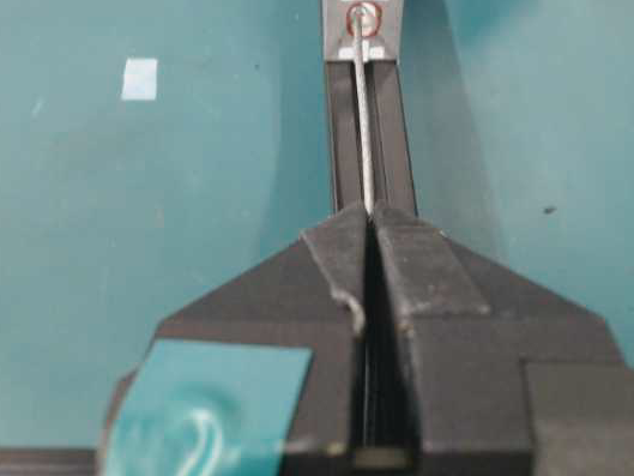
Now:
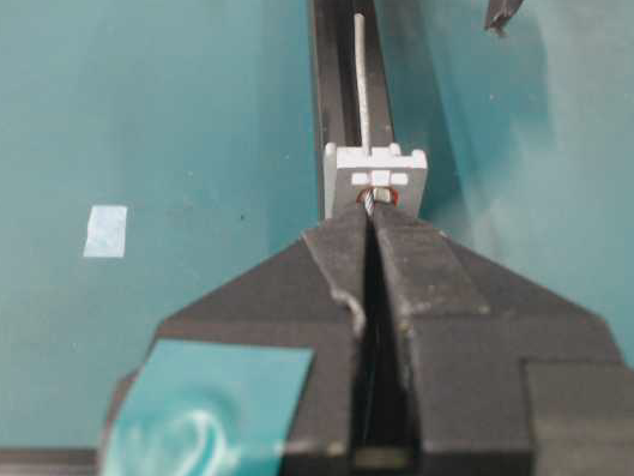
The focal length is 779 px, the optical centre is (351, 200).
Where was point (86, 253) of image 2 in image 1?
[124, 96]
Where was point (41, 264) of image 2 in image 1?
[84, 106]
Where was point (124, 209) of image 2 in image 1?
[154, 62]
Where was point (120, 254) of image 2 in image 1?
[152, 97]
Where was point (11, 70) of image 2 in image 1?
out of view
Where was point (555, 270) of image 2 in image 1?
[535, 107]
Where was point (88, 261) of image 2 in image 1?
[125, 102]
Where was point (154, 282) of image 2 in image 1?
[180, 119]
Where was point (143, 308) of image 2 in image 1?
[172, 139]
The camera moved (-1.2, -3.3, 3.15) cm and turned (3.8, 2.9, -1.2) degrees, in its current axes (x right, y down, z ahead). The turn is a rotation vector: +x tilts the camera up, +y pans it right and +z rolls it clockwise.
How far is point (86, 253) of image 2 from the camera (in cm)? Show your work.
Same point in image 1: (124, 96)
Lens distortion: small
With the camera's turn undone = (124, 96) rotated by (-3.8, -2.9, 1.2) degrees = (84, 142)
Parallax in y = 142 - 253 = -111 px
Pixels from centre = 142 - 200 = -58 px
Depth = (focal length * move down - pixels from centre * move ahead) / parallax = (779 * (-3.3) - (-58) * 3.15) / (-111) = (-2570.7 - (-182.7)) / (-111) = -2388 / (-111) = 21.5 cm
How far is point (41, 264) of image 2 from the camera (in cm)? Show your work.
Same point in image 1: (84, 106)
Lens distortion: small
With the camera's turn undone = (84, 106) rotated by (-3.8, -2.9, 1.2) degrees = (42, 151)
Parallax in y = 151 - 264 = -113 px
Pixels from centre = 151 - 200 = -49 px
Depth = (focal length * move down - pixels from centre * move ahead) / parallax = (779 * (-3.3) - (-49) * 3.15) / (-113) = (-2570.7 - (-154.35)) / (-113) = -2416.35 / (-113) = 21.4 cm
